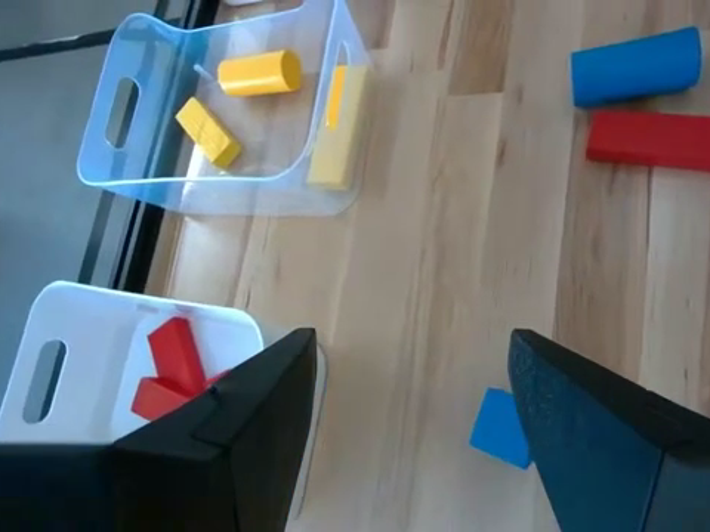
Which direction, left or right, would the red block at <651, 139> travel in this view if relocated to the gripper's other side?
Left.

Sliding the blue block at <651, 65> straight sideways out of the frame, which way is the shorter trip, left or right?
Right.

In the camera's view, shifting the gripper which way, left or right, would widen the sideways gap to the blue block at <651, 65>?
Left.

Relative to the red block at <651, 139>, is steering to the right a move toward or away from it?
Toward.

